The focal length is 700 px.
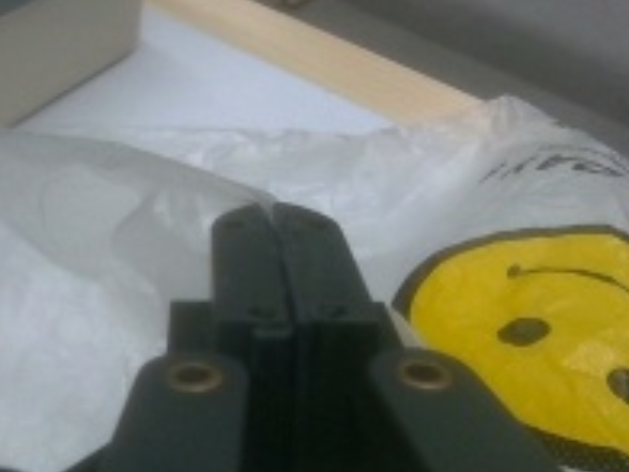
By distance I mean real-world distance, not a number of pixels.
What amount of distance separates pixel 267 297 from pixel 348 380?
0.045 ft

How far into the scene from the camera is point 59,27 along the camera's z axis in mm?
356

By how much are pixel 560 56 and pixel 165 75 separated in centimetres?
179.0

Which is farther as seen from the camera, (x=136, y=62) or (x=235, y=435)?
(x=136, y=62)

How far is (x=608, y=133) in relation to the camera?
1784 mm

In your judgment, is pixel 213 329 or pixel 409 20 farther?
pixel 409 20

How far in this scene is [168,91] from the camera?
16.32 inches

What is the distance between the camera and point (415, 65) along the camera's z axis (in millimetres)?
1844

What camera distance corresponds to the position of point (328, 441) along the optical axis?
0.265 feet

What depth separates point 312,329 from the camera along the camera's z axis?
0.260ft

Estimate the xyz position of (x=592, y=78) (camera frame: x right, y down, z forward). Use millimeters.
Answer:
(719, -416, 1953)

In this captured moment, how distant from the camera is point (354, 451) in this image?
0.080 m

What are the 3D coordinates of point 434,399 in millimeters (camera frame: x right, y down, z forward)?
(11, 15, 69)

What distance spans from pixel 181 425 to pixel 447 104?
1.464 feet

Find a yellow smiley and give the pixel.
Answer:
(617, 374)

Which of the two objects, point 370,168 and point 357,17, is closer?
point 370,168

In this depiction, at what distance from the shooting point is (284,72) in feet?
1.476
